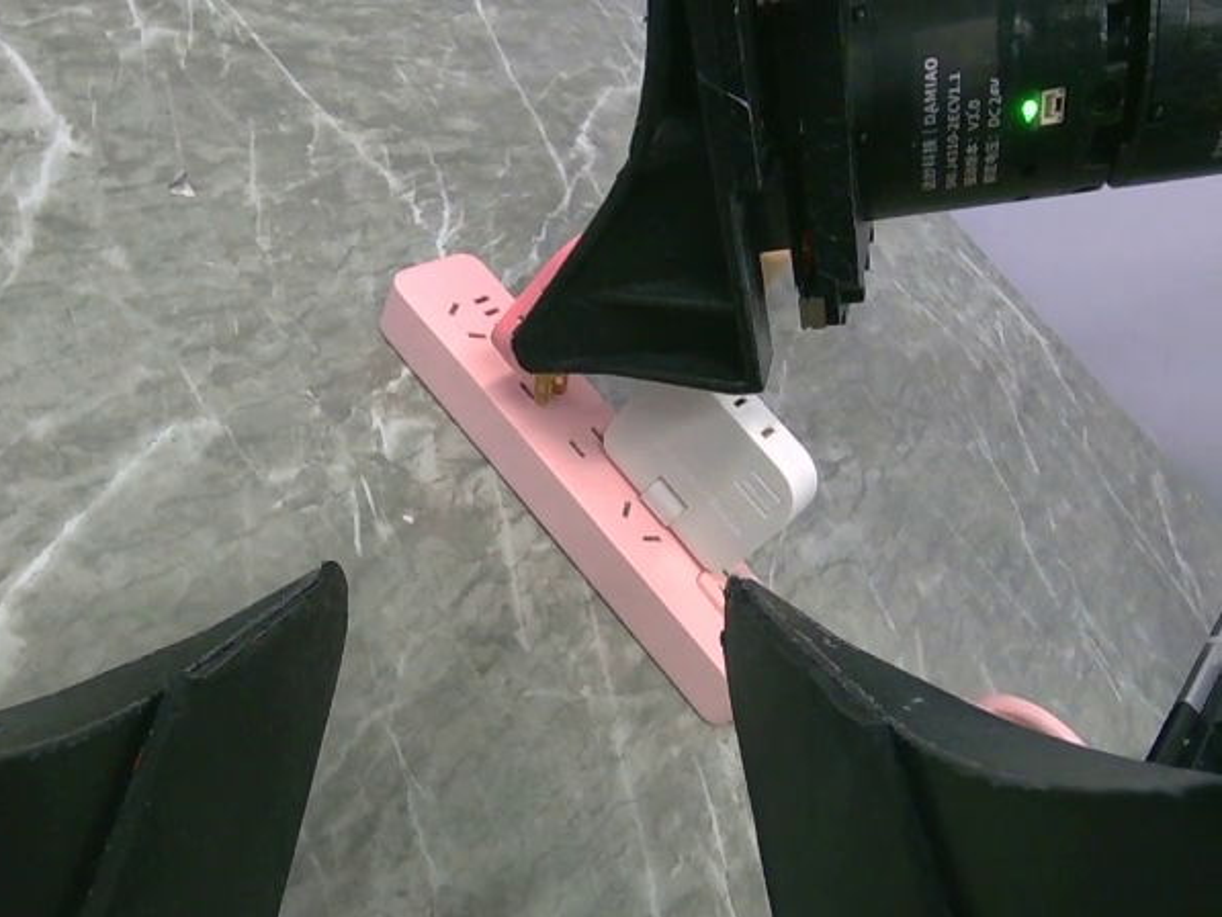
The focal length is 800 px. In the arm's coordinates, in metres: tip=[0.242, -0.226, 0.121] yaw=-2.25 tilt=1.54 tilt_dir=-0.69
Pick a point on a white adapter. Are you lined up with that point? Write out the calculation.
White adapter: at (715, 465)
Spot straight below the gripper: (373, 766)
Gap right in the image ≈ 0.079 m
Gap up in the image ≈ 0.090 m
Image right, in the arm's axes = (cos(yaw), sin(yaw)) = (cos(-2.25), sin(-2.25)) = (-0.628, -0.778)
Image up, in the arm's axes = (-sin(yaw), cos(yaw)) = (0.778, -0.628)
Move = gap right × image right + gap up × image up = 0.079 × (-0.628, -0.778) + 0.090 × (0.778, -0.628) = (0.020, -0.118) m
New position = tip + move = (0.242, -0.226) + (0.020, -0.118) = (0.262, -0.344) m
Length of the move = √(0.020² + (-0.118)²) = 0.120 m
Lined up (within 0.02 m)? 0.120 ≥ 0.02, so no
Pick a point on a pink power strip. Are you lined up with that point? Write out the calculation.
Pink power strip: at (451, 308)
Spot straight below the gripper: (373, 766)
Gap right in the image ≈ -0.006 m, ignoring height (the point only appears right of the landing spot because of the viewpoint)
Gap up in the image ≈ 0.159 m
Image right, in the arm's axes = (cos(yaw), sin(yaw)) = (cos(-2.25), sin(-2.25)) = (-0.628, -0.778)
Image up, in the arm's axes = (-sin(yaw), cos(yaw)) = (0.778, -0.628)
Move = gap right × image right + gap up × image up = -0.006 × (-0.628, -0.778) + 0.159 × (0.778, -0.628) = (0.127, -0.095) m
New position = tip + move = (0.242, -0.226) + (0.127, -0.095) = (0.369, -0.321) m
Length of the move = √(0.127² + (-0.095)²) = 0.159 m
Lined up (within 0.02 m)? 0.159 ≥ 0.02, so no
